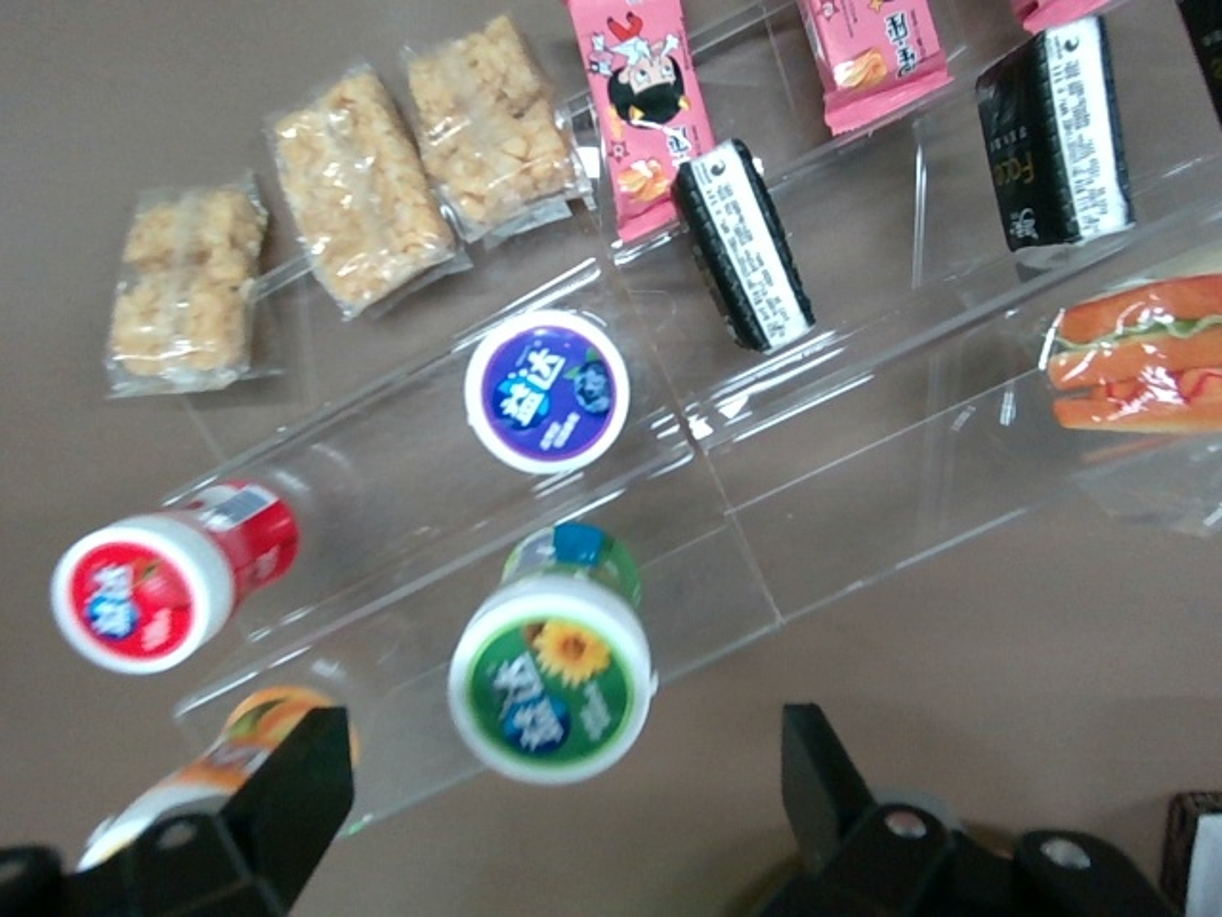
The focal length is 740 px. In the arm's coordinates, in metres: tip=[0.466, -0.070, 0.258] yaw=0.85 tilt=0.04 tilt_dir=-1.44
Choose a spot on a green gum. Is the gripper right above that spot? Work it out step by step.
Green gum: at (550, 669)
Where the gripper would land: (587, 638)
Offset right in the image: about -0.010 m
Offset up in the image: about -0.009 m
Image right, in the arm's axes = (cos(yaw), sin(yaw)) = (cos(0.85), sin(0.85)) = (0.660, 0.751)
Image up, in the arm's axes = (-sin(yaw), cos(yaw)) = (-0.751, 0.660)
Move = offset right * image right + offset up * image up = -0.010 * (0.660, 0.751) + (-0.009) * (-0.751, 0.660) = (0.000, -0.013) m
New position = tip + move = (0.466, -0.070) + (0.000, -0.013) = (0.466, -0.083) m
Distance to move = sqrt(0.000^2 + (-0.013)^2) = 0.013 m
Lined up (within 0.02 m)? 0.013 < 0.02, so yes
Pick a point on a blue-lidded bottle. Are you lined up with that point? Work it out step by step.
Blue-lidded bottle: at (548, 390)
Where the gripper would land: (587, 638)
Offset right in the image: about -0.016 m
Offset up in the image: about 0.062 m
Image right, in the arm's axes = (cos(yaw), sin(yaw)) = (cos(0.85), sin(0.85)) = (0.660, 0.751)
Image up, in the arm's axes = (-sin(yaw), cos(yaw)) = (-0.751, 0.660)
Move = offset right * image right + offset up * image up = -0.016 * (0.660, 0.751) + 0.062 * (-0.751, 0.660) = (-0.057, 0.029) m
New position = tip + move = (0.466, -0.070) + (-0.057, 0.029) = (0.409, -0.041) m
Distance to move = sqrt((-0.057)^2 + 0.029^2) = 0.064 m
Lined up (within 0.02 m)? 0.064 >= 0.02, so no
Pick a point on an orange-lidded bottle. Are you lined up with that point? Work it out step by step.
Orange-lidded bottle: at (210, 767)
Where the gripper would land: (587, 638)
Offset right in the image: about -0.123 m
Offset up in the image: about -0.052 m
Image right, in the arm's axes = (cos(yaw), sin(yaw)) = (cos(0.85), sin(0.85)) = (0.660, 0.751)
Image up, in the arm's axes = (-sin(yaw), cos(yaw)) = (-0.751, 0.660)
Move = offset right * image right + offset up * image up = -0.123 * (0.660, 0.751) + (-0.052) * (-0.751, 0.660) = (-0.042, -0.127) m
New position = tip + move = (0.466, -0.070) + (-0.042, -0.127) = (0.424, -0.197) m
Distance to move = sqrt((-0.042)^2 + (-0.127)^2) = 0.134 m
Lined up (within 0.02 m)? 0.134 >= 0.02, so no
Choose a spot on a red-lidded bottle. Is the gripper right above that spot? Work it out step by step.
Red-lidded bottle: at (165, 583)
Where the gripper would land: (587, 638)
Offset right in the image: about -0.154 m
Offset up in the image: about -0.004 m
Image right, in the arm's axes = (cos(yaw), sin(yaw)) = (cos(0.85), sin(0.85)) = (0.660, 0.751)
Image up, in the arm's axes = (-sin(yaw), cos(yaw)) = (-0.751, 0.660)
Move = offset right * image right + offset up * image up = -0.154 * (0.660, 0.751) + (-0.004) * (-0.751, 0.660) = (-0.099, -0.118) m
New position = tip + move = (0.466, -0.070) + (-0.099, -0.118) = (0.367, -0.188) m
Distance to move = sqrt((-0.099)^2 + (-0.118)^2) = 0.154 m
Lined up (within 0.02 m)? 0.154 >= 0.02, so no
